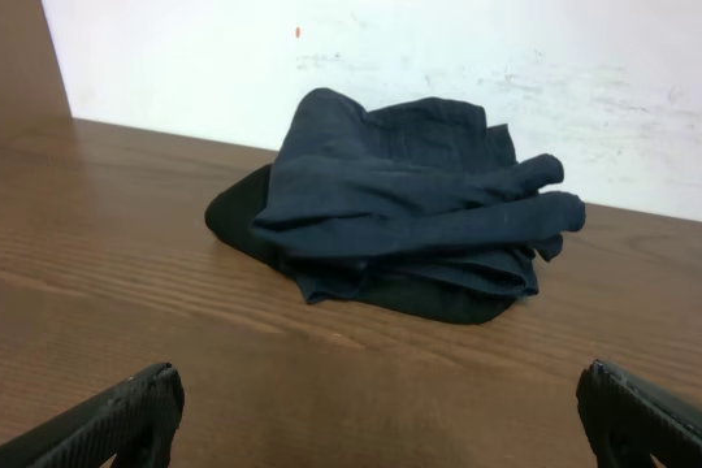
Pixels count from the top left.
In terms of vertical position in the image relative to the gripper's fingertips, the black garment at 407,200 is further up.
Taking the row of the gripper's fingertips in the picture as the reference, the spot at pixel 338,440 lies below it.
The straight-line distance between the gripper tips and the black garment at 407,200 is 23.1 centimetres.
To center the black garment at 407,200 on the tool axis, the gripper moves 1.9 centimetres right and 4.5 centimetres down.
